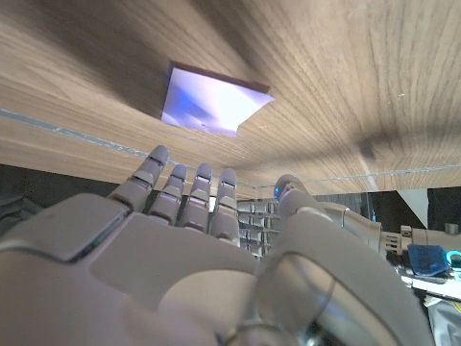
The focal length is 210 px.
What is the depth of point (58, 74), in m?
0.151
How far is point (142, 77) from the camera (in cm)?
15.0
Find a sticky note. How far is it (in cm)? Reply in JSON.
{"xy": [210, 100], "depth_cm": 17.2}
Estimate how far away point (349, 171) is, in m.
0.352
